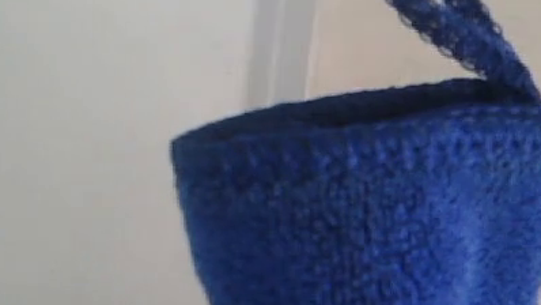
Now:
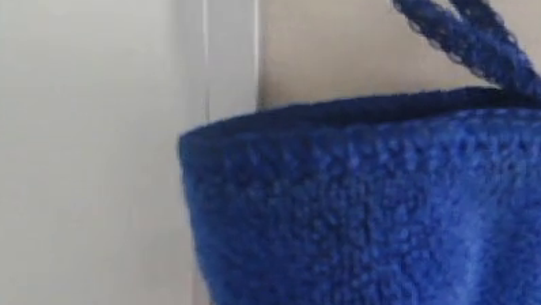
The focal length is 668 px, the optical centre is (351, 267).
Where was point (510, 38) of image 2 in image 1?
[495, 29]
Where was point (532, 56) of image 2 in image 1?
[513, 43]
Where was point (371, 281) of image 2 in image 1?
moved
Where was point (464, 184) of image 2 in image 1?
moved
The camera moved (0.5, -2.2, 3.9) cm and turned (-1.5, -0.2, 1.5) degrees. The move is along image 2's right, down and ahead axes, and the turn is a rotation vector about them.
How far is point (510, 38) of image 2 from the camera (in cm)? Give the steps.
Match in image 1: (495, 29)
Lens distortion: small
Corrected for the turn = (495, 29) rotated by (1.5, 0.2, -1.5) degrees = (492, 5)
Parallax in y = 5 - 38 = -33 px
Pixels from centre = 5 - 267 = -262 px
Depth = (focal length * move down - pixels from centre * move ahead) / parallax = (668 * (-2.2) - (-262) * 3.9) / (-33) = (-1469.6 - (-1021.8)) / (-33) = -447.8 / (-33) = 13.6 cm
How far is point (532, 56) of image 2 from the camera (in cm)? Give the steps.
Match in image 1: (513, 43)
Lens distortion: small
Corrected for the turn = (513, 43) rotated by (1.5, 0.2, -1.5) degrees = (511, 19)
Parallax in y = 19 - 56 = -37 px
Pixels from centre = 19 - 267 = -248 px
Depth = (focal length * move down - pixels from centre * move ahead) / parallax = (668 * (-2.2) - (-248) * 3.9) / (-37) = (-1469.6 - (-967.2)) / (-37) = -502.4 / (-37) = 13.6 cm
